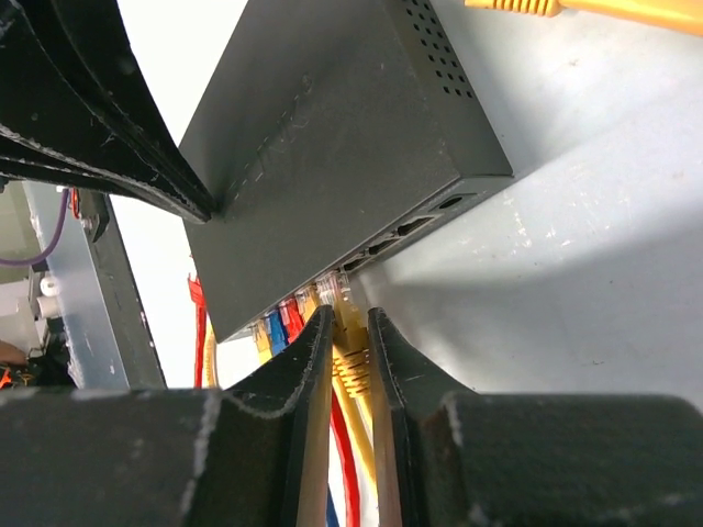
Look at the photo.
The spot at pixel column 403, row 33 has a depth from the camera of 10.8 cm.
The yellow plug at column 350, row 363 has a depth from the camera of 15.2 cm.
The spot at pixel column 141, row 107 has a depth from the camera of 14.3 cm.
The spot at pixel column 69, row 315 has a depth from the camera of 71.8 cm.
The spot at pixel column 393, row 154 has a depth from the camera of 11.3 cm.
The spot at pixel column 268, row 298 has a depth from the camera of 17.4 cm.
